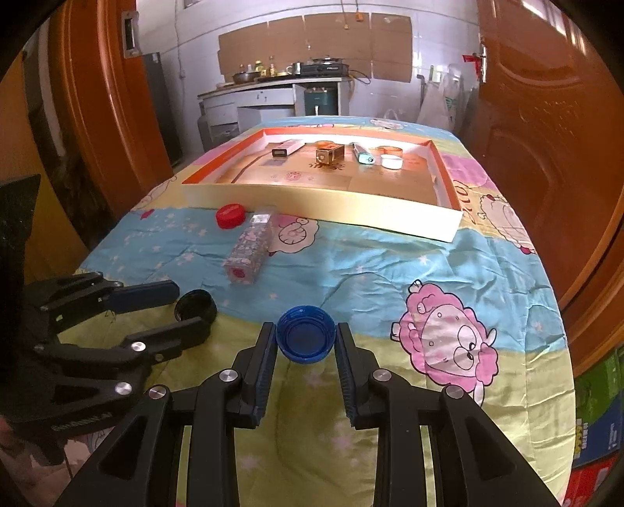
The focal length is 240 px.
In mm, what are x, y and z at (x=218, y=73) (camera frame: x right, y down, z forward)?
(-907, -1964, 1734)

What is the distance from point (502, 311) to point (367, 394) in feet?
0.464

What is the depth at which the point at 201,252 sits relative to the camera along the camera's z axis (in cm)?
20.6

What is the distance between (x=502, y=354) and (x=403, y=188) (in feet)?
0.668

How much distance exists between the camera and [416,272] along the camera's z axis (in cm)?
16.8

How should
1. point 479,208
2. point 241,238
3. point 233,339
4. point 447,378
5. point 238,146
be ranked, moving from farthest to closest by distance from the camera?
1. point 238,146
2. point 479,208
3. point 241,238
4. point 233,339
5. point 447,378

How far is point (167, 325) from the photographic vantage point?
0.376 ft

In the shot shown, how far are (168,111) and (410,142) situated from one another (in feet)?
9.374

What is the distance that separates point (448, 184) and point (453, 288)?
0.127 metres

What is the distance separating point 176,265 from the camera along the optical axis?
19.6 cm

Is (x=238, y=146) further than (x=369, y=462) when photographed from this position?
Yes

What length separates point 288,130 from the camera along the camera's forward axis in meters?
0.377

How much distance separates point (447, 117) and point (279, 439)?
1.545 meters

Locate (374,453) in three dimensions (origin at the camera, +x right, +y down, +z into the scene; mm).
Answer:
(33, 92, 90)

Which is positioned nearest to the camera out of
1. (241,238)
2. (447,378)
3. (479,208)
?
(447,378)

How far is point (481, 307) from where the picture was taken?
0.140 meters

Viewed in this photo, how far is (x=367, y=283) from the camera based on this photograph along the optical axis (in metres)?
0.165

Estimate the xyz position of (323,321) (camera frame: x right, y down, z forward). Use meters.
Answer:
(0.008, 0.027, 0.118)

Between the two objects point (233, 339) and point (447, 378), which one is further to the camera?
point (233, 339)

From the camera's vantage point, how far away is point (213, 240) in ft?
0.712

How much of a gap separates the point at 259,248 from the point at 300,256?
0.107ft

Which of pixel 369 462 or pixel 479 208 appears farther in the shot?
pixel 479 208

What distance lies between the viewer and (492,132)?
0.582m
